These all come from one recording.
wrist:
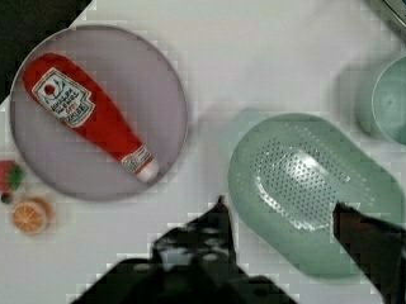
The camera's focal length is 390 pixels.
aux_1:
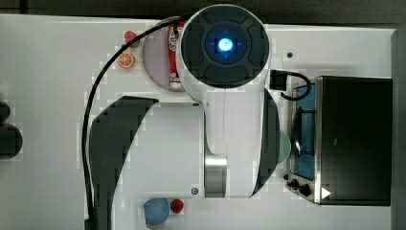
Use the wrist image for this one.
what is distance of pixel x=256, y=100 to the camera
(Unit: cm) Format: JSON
{"result_cm": 57.8}

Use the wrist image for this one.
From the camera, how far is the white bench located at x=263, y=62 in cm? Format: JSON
{"result_cm": 57.8}

